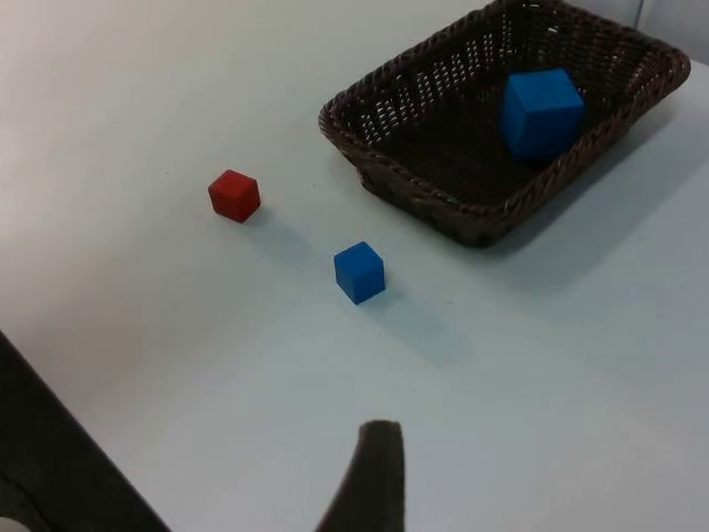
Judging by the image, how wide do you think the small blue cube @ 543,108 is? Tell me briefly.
About 6.7cm, judging by the image.

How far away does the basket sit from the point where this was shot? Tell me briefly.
Somewhere near 61.7cm.

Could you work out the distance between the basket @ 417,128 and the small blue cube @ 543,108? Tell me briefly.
Around 12.0cm.

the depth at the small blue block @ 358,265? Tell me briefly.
About 48.7cm.

